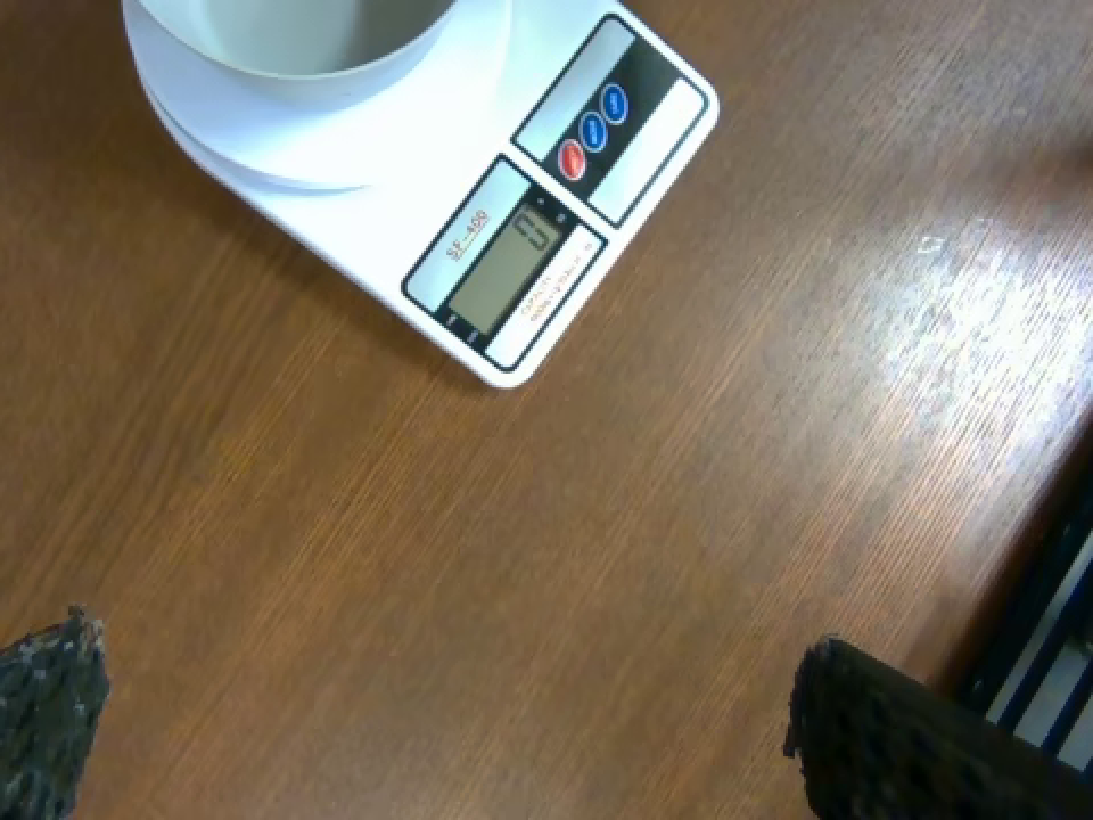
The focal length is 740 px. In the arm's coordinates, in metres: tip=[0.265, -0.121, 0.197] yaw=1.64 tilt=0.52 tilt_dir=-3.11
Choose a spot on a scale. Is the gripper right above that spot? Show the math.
Scale: pixel (472, 190)
Where the gripper would land: (446, 525)
Offset right in the image ≈ 0.009 m
Offset up in the image ≈ 0.132 m
Image right, in the arm's axes = (cos(yaw), sin(yaw)) = (cos(1.64), sin(1.64)) = (-0.069, 0.998)
Image up, in the arm's axes = (-sin(yaw), cos(yaw)) = (-0.998, -0.069)
Move = offset right · image right + offset up · image up = 0.009 · (-0.069, 0.998) + 0.132 · (-0.998, -0.069) = (-0.132, 0.000) m
New position = tip + move = (0.265, -0.121) + (-0.132, 0.000) = (0.133, -0.121) m
Distance to move = √((-0.132)² + 0.000²) = 0.132 m
Lined up (within 0.02 m)? 0.132 ≥ 0.02, so no
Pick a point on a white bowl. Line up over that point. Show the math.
White bowl: pixel (319, 53)
Where the gripper would land: (446, 525)
Offset right in the image ≈ -0.047 m
Offset up in the image ≈ 0.173 m
Image right, in the arm's axes = (cos(yaw), sin(yaw)) = (cos(1.64), sin(1.64)) = (-0.069, 0.998)
Image up, in the arm's axes = (-sin(yaw), cos(yaw)) = (-0.998, -0.069)
Move = offset right · image right + offset up · image up = -0.047 · (-0.069, 0.998) + 0.173 · (-0.998, -0.069) = (-0.169, -0.059) m
New position = tip + move = (0.265, -0.121) + (-0.169, -0.059) = (0.096, -0.180) m
Distance to move = √((-0.169)² + (-0.059)²) = 0.179 m
Lined up before the move (within 0.02 m)? 0.179 ≥ 0.02, so no
